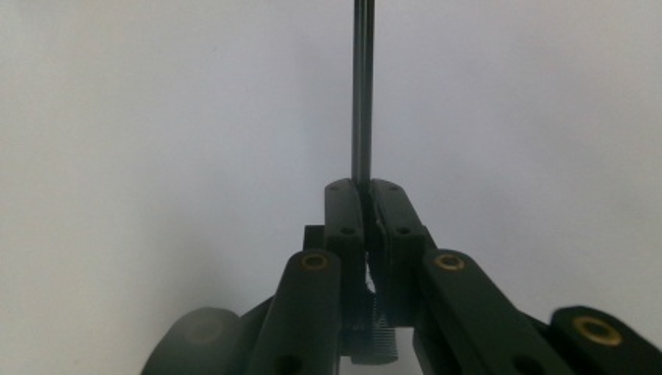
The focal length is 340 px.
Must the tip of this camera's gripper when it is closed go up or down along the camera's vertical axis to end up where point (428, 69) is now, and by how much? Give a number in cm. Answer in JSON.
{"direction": "up", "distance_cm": 6.9}

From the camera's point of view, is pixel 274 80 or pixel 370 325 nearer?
pixel 370 325

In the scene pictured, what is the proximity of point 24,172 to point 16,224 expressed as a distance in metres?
0.031

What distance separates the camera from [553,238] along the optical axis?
0.149 metres

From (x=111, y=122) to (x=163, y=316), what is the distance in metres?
0.118

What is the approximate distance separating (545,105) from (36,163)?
0.929 feet

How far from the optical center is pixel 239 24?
20.7cm

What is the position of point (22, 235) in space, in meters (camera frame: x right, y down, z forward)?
(-0.171, 0.027, 0.187)

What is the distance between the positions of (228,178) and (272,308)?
0.432 ft

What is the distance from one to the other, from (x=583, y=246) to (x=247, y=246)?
0.501ft

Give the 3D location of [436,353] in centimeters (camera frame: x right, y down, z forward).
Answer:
(2.1, 3.3, 6.8)

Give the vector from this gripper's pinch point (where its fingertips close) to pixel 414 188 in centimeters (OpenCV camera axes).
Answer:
(3.2, -0.6, 5.2)

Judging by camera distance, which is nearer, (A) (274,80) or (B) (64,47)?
(A) (274,80)

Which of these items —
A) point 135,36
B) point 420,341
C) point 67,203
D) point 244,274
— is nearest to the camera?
point 420,341

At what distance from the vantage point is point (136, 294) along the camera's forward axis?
0.169 m

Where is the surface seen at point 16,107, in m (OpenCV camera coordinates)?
(-0.199, -0.050, 0.213)

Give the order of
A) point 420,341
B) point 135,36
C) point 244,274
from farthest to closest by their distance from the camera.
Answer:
point 135,36
point 244,274
point 420,341

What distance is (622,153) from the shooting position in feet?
0.508

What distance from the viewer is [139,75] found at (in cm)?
20.7

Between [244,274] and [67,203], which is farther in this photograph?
[67,203]

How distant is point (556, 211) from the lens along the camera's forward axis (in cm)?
15.2

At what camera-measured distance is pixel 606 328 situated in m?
0.055

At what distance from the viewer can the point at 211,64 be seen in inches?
7.93

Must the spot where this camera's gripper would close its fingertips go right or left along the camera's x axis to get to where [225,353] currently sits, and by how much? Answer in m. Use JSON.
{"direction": "left", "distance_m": 0.025}

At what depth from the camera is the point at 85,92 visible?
0.209 meters

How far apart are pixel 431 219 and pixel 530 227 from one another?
0.043 metres

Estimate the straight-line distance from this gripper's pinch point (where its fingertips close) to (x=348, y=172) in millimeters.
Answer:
60
